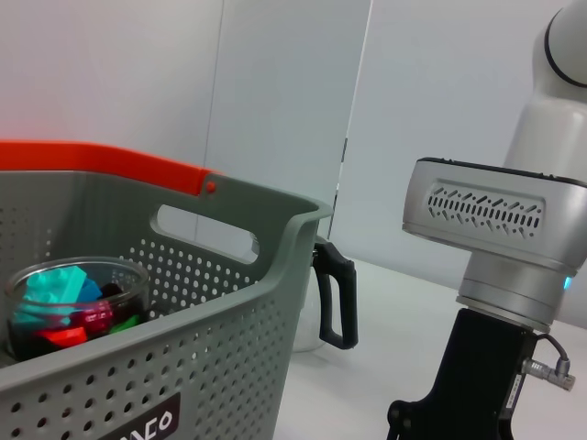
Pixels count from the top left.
**Question:** How far is the spot at pixel (213, 243) beyond the spot at pixel (176, 87) as seen from the camera in cm?
**Answer:** 12.8 cm

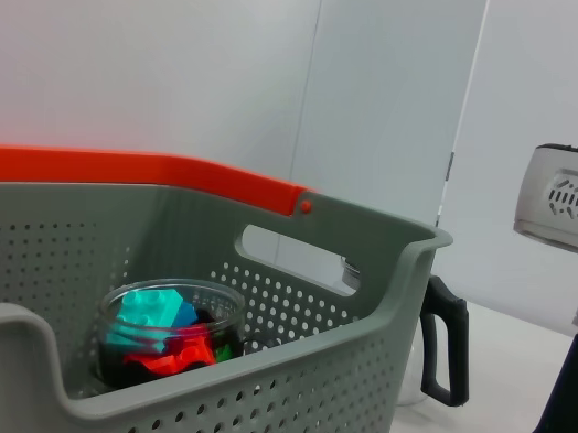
**Question:** How far is the spot at pixel (489, 64) beyond the spot at pixel (28, 8) as seen from the camera in cm?
**Answer:** 50.2 cm

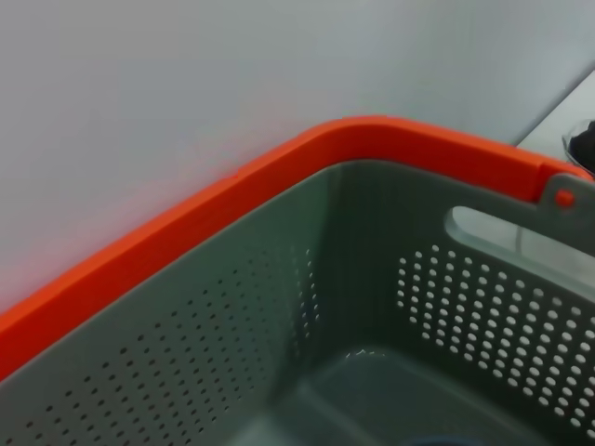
**Question:** How far is the spot at pixel (443, 409) beyond the spot at pixel (246, 167) as seen from the camera in cm?
**Answer:** 8.8 cm

